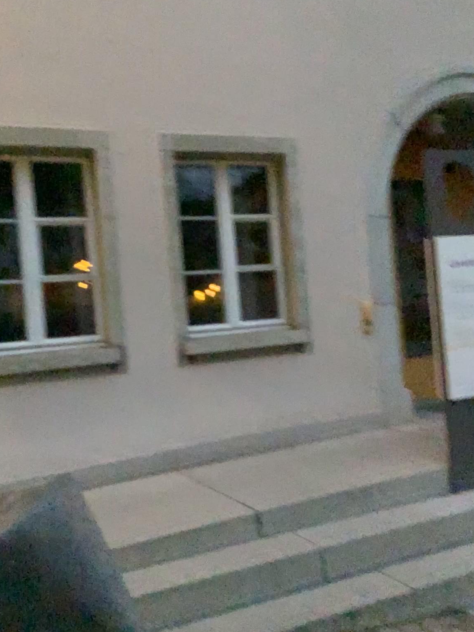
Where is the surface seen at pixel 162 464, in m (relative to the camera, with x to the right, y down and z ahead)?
(-0.50, 0.99, 4.38)

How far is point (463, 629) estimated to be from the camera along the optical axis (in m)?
2.93

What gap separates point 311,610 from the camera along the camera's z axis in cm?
293

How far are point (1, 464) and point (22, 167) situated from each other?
6.27 feet

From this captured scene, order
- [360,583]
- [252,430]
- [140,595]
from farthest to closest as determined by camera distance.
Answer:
[252,430]
[360,583]
[140,595]

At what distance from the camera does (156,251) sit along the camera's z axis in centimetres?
448

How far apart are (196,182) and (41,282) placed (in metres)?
1.34

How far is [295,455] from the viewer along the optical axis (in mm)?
4458

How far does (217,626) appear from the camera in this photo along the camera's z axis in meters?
2.78

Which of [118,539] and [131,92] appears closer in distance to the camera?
[118,539]

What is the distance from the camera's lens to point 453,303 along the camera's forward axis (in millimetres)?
3886

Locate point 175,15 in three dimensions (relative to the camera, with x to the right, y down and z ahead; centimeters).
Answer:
(-44, -212, 464)

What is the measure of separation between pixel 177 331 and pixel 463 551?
7.27 ft

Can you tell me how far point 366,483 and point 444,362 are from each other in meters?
0.82

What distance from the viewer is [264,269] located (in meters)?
4.96

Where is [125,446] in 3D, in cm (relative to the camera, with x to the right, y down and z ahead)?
(-74, 86, 434)

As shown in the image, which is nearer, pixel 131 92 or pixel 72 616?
pixel 72 616

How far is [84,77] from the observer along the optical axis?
14.2 feet

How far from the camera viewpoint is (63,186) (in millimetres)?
4480

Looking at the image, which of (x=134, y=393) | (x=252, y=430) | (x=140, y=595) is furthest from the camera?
(x=252, y=430)

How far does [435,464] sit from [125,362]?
207cm

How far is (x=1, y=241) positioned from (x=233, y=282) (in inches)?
65.3
